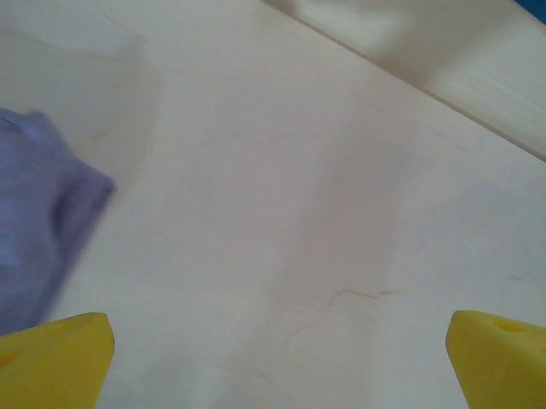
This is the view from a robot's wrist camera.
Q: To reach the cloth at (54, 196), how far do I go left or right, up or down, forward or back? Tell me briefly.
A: About 11.3 centimetres to the left, 0.3 centimetres up and 8.3 centimetres forward.
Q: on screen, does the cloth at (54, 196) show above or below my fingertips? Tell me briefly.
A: The cloth at (54, 196) appears above the fingertips in the shot.
